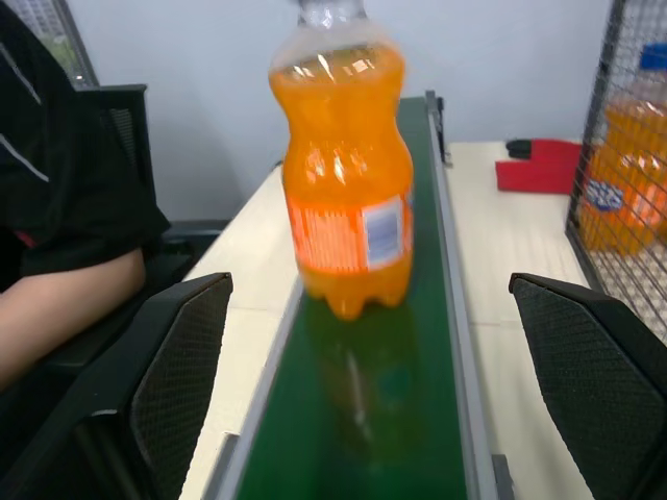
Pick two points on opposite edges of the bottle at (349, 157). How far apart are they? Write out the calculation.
Real size ≈ 6.0 cm
Edges: (283, 163), (408, 153)
Size in the image = √((408 − 283)² + (163 − 153)²) = 125 px
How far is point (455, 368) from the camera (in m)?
0.17
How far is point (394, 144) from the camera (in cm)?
19.2
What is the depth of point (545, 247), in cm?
35.9
